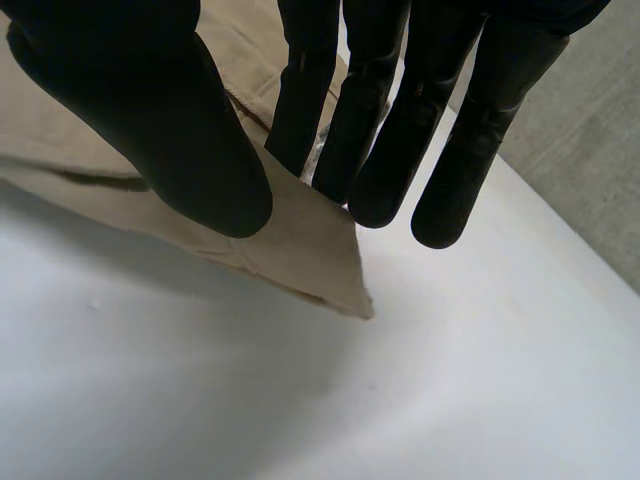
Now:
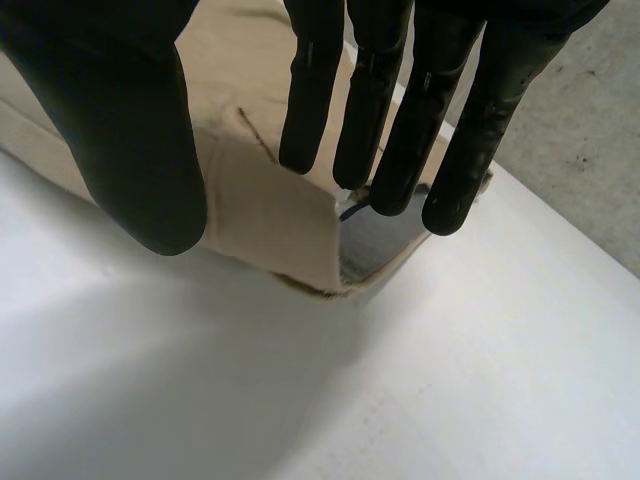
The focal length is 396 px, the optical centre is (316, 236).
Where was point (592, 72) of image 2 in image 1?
out of view
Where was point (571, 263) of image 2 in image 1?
out of view
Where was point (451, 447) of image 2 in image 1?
out of view
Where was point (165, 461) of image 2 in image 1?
out of view
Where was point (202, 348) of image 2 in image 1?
[178, 408]
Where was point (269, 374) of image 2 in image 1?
[247, 455]
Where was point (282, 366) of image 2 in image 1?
[265, 448]
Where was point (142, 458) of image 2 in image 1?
out of view
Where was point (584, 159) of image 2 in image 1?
out of view
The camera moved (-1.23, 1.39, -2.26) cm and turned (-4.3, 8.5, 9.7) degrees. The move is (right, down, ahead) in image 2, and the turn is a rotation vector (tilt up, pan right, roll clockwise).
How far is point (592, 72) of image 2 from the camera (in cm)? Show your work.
Same point in image 1: out of view, so can't triangulate
Depth by eye: about 53.4 cm
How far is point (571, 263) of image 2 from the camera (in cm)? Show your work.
Same point in image 1: out of view, so can't triangulate
Depth by eye: about 43.2 cm
